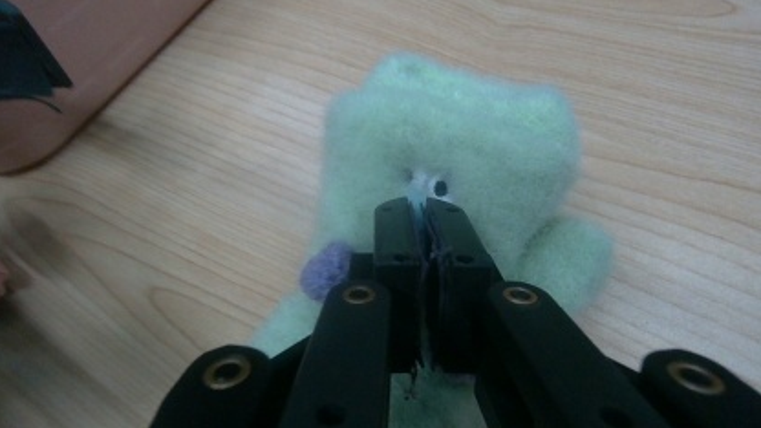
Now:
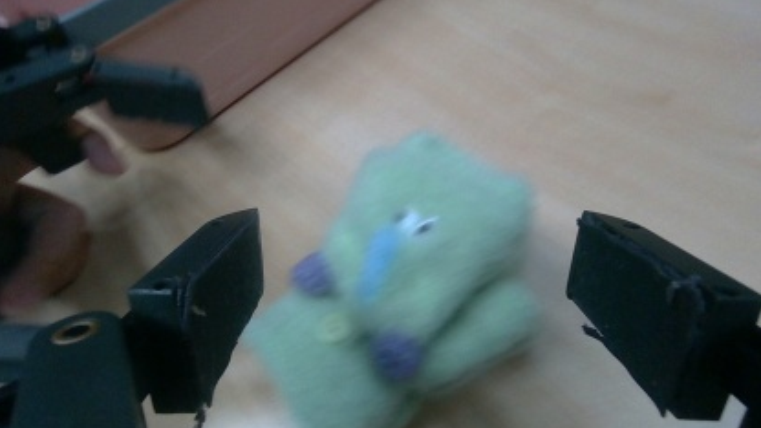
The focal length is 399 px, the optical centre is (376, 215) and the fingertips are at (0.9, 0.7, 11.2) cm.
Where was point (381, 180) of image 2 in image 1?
[366, 129]
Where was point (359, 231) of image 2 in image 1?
[363, 204]
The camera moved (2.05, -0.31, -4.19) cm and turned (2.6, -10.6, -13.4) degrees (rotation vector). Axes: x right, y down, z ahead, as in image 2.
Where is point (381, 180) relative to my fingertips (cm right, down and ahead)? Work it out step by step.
Match in image 1: (366, 129)
Lens distortion: small
Without the rotation = (366, 129) rotated by (-2.6, 10.6, 13.4) degrees = (458, 155)
Shift in x = 458 − 381 = 77 px
Pixels from centre = 458 − 376 = 82 px
Depth = (focal length × move right − pixels from centre × move ahead) / shift = (399 × 2.05 − 82 × (-4.19)) / 77 = (817.95 − (-343.58)) / 77 = 1161.53 / 77 = 15.1 cm
Right of the camera = (x − centre x) × depth / focal length = (381 − 376) × 15.1 / 399 = 0.2 cm
Down from the camera = (y − centre y) × depth / focal length = (180 − 215) × 15.1 / 399 = -1.3 cm
Offset = (right, down, depth) − fingertips = (0.2, -1.3, 15.1) − (0.9, 0.7, 11.2) = (-0.7, -2.0, 3.9) cm
Is that point where the fingertips would close? no
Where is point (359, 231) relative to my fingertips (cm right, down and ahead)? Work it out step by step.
Match in image 1: (363, 204)
Lens distortion: small
Without the rotation = (363, 204) rotated by (-2.6, 10.6, 13.4) degrees = (437, 228)
Shift in x = 437 − 359 = 78 px
Pixels from centre = 437 − 376 = 61 px
Depth = (focal length × move right − pixels from centre × move ahead) / shift = (399 × 2.05 − 61 × (-4.19)) / 78 = (817.95 − (-255.59)) / 78 = 1073.54 / 78 = 13.8 cm
Right of the camera = (x − centre x) × depth / focal length = (359 − 376) × 13.8 / 399 = -0.6 cm
Down from the camera = (y − centre y) × depth / focal length = (231 − 215) × 13.8 / 399 = 0.6 cm
Offset = (right, down, depth) − fingertips = (-0.6, 0.6, 13.8) − (0.9, 0.7, 11.2) = (-1.5, -0.1, 2.6) cm
Is that point where the fingertips would close? no
